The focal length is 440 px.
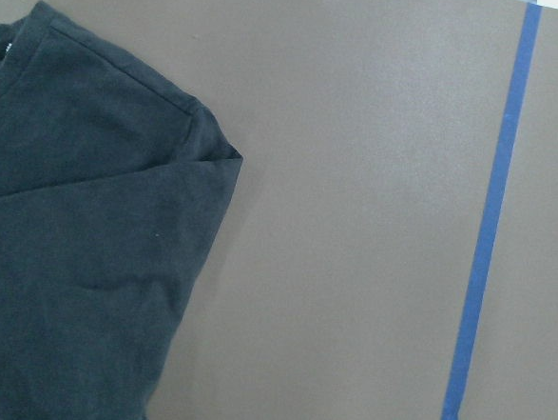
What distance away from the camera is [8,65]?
0.30 m

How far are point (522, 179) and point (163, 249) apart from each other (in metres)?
0.23

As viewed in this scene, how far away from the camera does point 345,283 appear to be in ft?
0.87

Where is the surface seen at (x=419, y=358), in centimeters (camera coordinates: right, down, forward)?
(8.3, 8.7, 25.6)

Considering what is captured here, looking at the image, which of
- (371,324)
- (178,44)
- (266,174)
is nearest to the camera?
(371,324)

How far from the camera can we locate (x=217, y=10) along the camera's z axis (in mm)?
307

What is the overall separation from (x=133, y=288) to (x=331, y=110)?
0.17 metres

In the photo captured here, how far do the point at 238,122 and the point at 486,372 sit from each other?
21.6 centimetres

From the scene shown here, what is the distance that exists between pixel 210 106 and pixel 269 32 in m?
0.07

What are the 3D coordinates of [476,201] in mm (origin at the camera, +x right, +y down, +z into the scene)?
(124, -5, 273)

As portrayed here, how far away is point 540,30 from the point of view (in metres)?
0.29

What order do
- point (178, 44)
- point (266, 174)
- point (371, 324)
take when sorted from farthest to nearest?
point (178, 44)
point (266, 174)
point (371, 324)

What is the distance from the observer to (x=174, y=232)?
0.878ft

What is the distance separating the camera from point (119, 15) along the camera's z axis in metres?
0.31

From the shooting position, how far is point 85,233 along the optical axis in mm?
273

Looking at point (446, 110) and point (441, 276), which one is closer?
point (441, 276)

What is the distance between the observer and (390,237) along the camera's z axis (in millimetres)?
271

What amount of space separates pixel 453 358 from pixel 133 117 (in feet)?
0.82

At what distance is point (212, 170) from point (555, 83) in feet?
0.76

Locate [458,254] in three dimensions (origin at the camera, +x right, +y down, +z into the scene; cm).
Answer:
(11.0, 2.7, 26.7)

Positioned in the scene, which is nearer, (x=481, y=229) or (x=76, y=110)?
(x=481, y=229)

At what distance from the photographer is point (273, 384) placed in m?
0.26
